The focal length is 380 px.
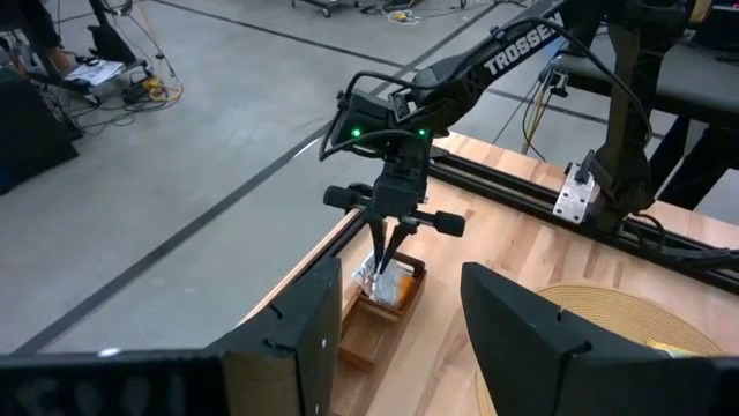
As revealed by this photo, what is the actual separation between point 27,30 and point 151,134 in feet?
3.812

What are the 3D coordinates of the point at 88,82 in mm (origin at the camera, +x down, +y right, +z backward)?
(-974, -2159, -2804)

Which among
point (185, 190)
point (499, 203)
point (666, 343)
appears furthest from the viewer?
point (185, 190)

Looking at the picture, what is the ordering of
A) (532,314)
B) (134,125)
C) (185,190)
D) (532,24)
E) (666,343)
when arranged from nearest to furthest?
(532,314)
(532,24)
(666,343)
(185,190)
(134,125)

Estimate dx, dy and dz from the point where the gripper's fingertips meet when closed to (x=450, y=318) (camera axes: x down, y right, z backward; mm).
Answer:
(163, 123, -527)

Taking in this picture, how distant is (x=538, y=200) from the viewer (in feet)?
2.747

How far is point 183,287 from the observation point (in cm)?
171.0

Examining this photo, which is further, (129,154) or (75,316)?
(129,154)

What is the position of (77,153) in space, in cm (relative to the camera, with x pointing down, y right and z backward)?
(-39.5, -201.0, -251.9)

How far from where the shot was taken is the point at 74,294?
1.668 meters

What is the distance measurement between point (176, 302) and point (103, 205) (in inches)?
37.28

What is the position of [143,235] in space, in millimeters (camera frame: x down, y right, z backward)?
(126, -1201, -1946)

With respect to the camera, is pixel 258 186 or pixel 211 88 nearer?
pixel 258 186

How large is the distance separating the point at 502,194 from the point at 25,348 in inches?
73.42

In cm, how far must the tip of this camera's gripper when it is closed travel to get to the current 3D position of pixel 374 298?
47.8

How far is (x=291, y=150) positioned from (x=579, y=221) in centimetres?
205.9

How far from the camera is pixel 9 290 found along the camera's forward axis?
1.679 metres

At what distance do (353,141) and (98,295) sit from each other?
1747 mm

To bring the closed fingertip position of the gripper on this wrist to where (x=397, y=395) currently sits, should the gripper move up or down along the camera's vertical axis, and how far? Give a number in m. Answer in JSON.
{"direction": "down", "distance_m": 0.247}

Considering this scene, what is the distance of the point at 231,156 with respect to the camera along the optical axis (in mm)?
2493

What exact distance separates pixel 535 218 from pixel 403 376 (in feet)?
1.550

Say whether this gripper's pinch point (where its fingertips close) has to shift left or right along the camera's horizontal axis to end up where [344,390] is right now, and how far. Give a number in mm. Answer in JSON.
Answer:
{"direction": "left", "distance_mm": 51}

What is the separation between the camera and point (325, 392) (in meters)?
0.083

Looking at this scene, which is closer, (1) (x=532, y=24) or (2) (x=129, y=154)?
(1) (x=532, y=24)

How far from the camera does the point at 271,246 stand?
1.906m

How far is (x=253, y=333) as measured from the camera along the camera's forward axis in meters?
0.064

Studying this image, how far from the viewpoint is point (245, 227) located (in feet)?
6.606
